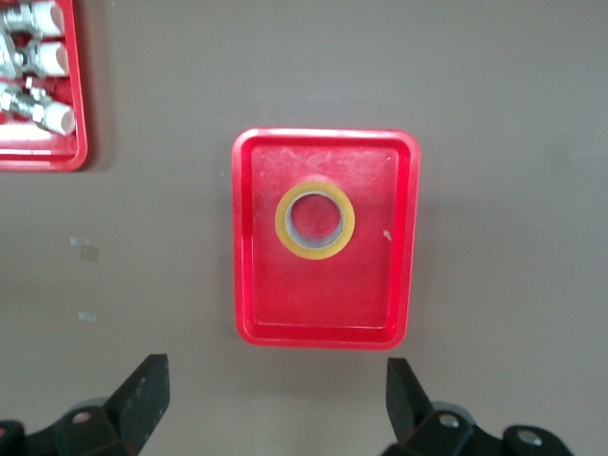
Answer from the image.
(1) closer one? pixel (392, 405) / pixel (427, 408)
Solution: Pixel (427, 408) is closest.
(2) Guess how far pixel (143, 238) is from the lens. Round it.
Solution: Roughly 59 cm from the viewpoint.
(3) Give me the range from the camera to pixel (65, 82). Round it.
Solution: 54 cm, roughly.
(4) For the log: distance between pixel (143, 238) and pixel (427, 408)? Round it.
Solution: I get 56 cm.
